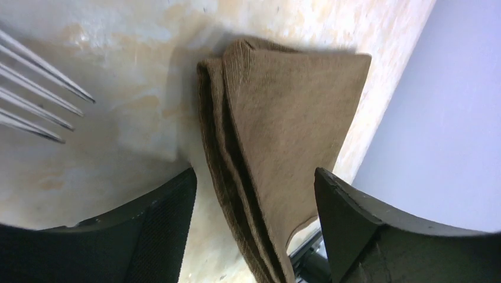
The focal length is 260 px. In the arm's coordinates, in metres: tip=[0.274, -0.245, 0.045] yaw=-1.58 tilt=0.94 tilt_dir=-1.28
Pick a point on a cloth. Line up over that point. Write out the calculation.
Cloth: pixel (279, 94)
Where the gripper would land: (247, 170)
Error right in the image: about 0.054 m
Error up in the image: about 0.024 m
Image right, in the arm's axes = (cos(yaw), sin(yaw)) = (cos(-1.58), sin(-1.58)) = (-0.009, -1.000)
Image up, in the arm's axes = (-sin(yaw), cos(yaw)) = (1.000, -0.009)
Move = error right * image right + error up * image up = 0.054 * (-0.009, -1.000) + 0.024 * (1.000, -0.009) = (0.024, -0.054) m
Goal = tip + move = (0.274, -0.245) + (0.024, -0.054) = (0.298, -0.299) m
Length of the move = sqrt(0.024^2 + (-0.054)^2) = 0.059 m
Lined up before the move (within 0.02 m)? 0.059 >= 0.02, so no
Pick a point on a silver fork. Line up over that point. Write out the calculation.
Silver fork: pixel (13, 48)
Where the gripper would land: (247, 170)
Error right in the image: about -0.072 m
Error up in the image: about 0.082 m
Image right, in the arm's axes = (cos(yaw), sin(yaw)) = (cos(-1.58), sin(-1.58)) = (-0.009, -1.000)
Image up, in the arm's axes = (-sin(yaw), cos(yaw)) = (1.000, -0.009)
Move = error right * image right + error up * image up = -0.072 * (-0.009, -1.000) + 0.082 * (1.000, -0.009) = (0.083, 0.071) m
Goal = tip + move = (0.274, -0.245) + (0.083, 0.071) = (0.357, -0.174) m
Length of the move = sqrt(0.083^2 + 0.071^2) = 0.109 m
Lined up before the move (within 0.02 m)? 0.109 >= 0.02, so no
